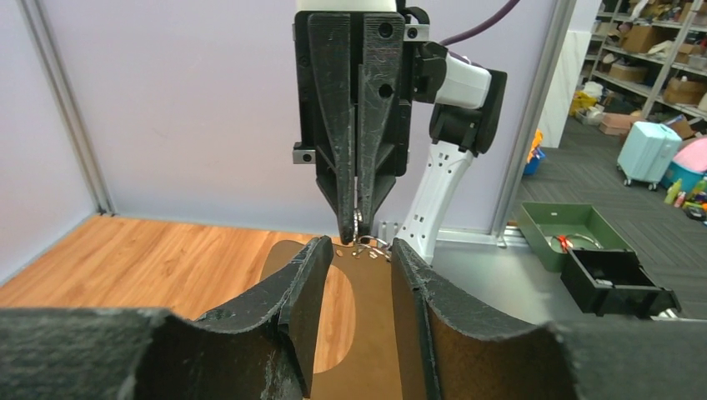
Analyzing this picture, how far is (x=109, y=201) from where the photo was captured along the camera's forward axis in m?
0.933

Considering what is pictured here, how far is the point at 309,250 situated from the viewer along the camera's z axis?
0.405ft

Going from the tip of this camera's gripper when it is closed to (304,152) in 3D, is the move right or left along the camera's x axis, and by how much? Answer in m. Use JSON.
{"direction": "left", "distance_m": 0.035}

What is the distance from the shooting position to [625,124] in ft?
13.572

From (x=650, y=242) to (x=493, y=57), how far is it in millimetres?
2472

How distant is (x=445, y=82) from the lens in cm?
42.0

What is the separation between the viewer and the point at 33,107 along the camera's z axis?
734 millimetres

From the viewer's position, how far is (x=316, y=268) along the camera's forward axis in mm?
115

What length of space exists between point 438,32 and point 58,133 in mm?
849

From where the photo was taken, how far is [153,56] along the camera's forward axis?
2.450 ft

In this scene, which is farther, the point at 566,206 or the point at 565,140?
the point at 565,140

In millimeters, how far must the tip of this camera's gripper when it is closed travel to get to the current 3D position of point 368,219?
29

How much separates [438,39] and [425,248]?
1.358ft

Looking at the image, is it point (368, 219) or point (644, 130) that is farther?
point (644, 130)

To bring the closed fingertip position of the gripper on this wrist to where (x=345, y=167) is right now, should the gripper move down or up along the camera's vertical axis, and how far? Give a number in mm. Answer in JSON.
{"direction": "up", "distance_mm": 35}

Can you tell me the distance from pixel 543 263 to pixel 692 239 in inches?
98.97

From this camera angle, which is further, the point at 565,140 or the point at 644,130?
the point at 565,140

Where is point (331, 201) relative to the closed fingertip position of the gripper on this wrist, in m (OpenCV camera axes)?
(-0.015, -0.019, 0.064)

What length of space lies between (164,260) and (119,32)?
47.6 centimetres

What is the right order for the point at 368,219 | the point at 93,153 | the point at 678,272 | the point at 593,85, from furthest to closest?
the point at 593,85
the point at 678,272
the point at 93,153
the point at 368,219

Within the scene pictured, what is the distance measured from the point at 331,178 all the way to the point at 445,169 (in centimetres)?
36.4

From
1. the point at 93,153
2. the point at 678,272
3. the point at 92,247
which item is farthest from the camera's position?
the point at 678,272

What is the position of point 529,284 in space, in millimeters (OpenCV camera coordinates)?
(361, 173, 763)

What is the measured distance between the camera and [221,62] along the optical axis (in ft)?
2.452

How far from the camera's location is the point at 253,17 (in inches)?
27.57

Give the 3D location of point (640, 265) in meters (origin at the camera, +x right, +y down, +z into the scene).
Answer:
(0.586, 0.130, 0.744)

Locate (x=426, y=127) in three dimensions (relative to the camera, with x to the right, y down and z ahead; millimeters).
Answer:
(145, -165, 786)
